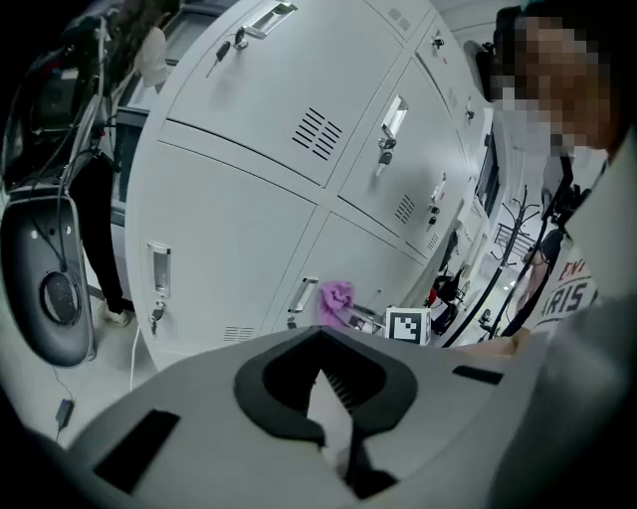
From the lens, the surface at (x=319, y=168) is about 9.0 in away.
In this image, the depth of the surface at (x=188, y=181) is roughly 6.1 in.
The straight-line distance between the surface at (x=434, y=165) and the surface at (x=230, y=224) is 21.2 in.
